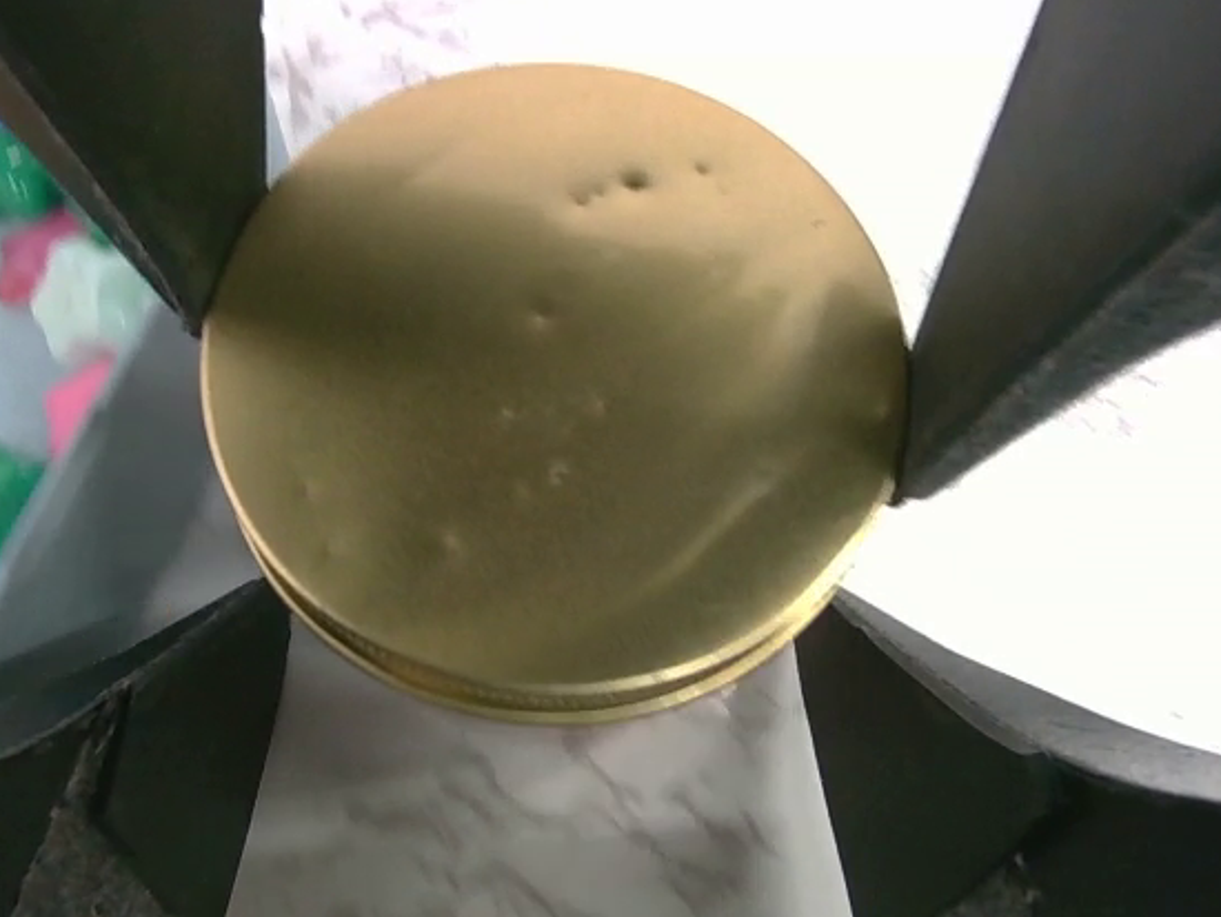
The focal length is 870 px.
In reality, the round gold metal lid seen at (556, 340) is 7.8 cm wide.
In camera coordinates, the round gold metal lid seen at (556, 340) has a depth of 10.0 cm.
